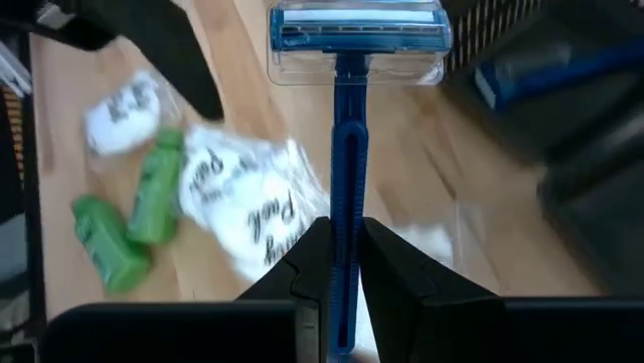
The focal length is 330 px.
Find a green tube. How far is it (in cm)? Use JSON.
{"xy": [119, 257], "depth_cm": 26.0}
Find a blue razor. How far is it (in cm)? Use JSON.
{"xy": [347, 30], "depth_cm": 6.8}
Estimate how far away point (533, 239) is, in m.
0.201
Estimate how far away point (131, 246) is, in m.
0.268
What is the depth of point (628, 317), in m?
0.035
